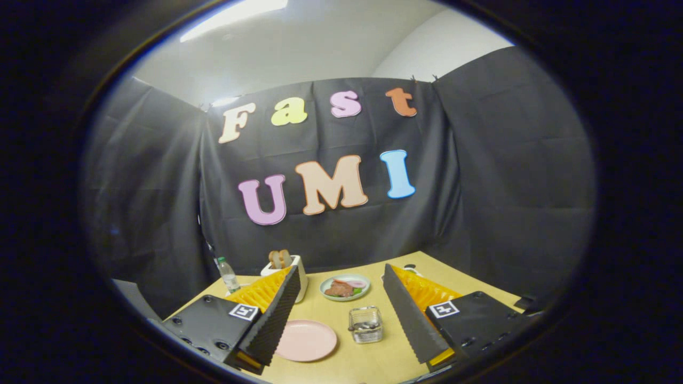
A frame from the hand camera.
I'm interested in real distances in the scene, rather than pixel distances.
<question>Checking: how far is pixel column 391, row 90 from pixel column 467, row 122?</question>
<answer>54.4 centimetres</answer>
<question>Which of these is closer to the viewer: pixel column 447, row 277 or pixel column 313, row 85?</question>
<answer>Pixel column 447, row 277</answer>
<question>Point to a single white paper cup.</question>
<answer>No single white paper cup visible</answer>
